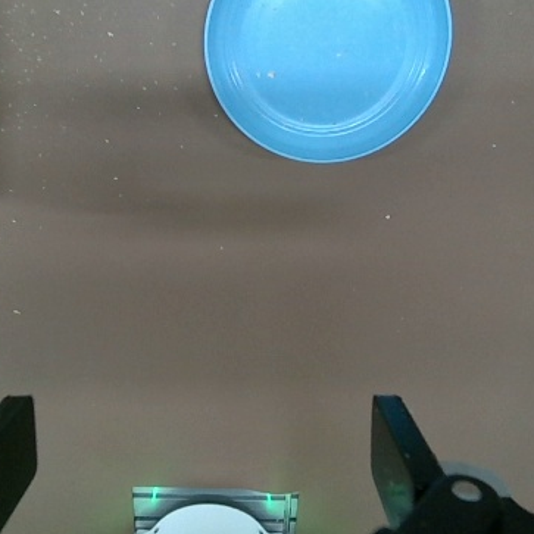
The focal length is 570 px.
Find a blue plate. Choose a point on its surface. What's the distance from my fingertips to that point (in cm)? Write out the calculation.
Where the fingertips would meet: at (206, 406), depth: about 16.4 cm
Blue plate: at (330, 24), depth: about 46.9 cm
Ahead = object depth - fingertip depth = 46.9 - 16.4 = 30.5 cm
Right of the fingertips: about 8.3 cm
Down from the fingertips: about -20.0 cm
Total distance = sqrt(ahead^2 + right^2 + down^2) = sqrt(30.5^2 + 8.3^2 + (-20.0)^2) = 37.4 cm
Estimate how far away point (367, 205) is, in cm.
53.6
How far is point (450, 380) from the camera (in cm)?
61.1
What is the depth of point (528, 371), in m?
0.607
